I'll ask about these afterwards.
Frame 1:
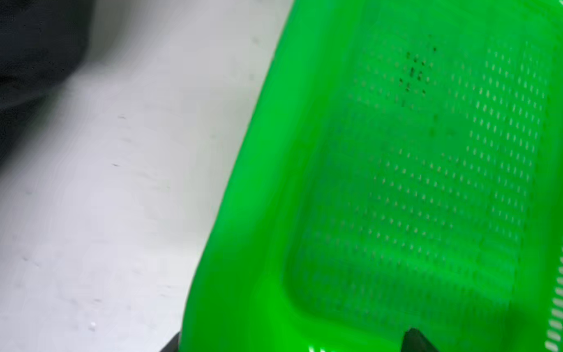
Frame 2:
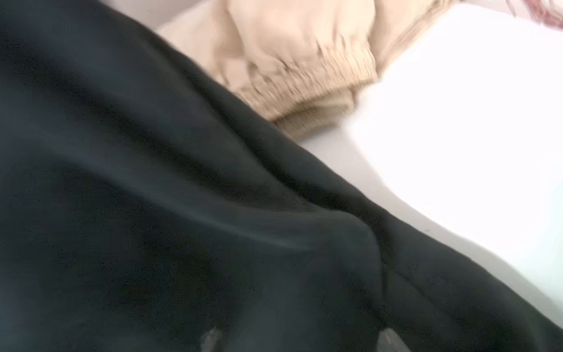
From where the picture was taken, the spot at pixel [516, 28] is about 26.5 cm away.
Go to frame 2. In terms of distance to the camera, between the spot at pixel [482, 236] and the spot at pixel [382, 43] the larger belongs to the spot at pixel [382, 43].
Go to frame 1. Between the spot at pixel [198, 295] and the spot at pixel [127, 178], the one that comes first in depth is the spot at pixel [198, 295].
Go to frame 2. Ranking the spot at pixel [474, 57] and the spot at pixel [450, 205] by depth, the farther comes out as the spot at pixel [474, 57].
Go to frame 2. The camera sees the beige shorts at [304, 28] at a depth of 27.7 cm.
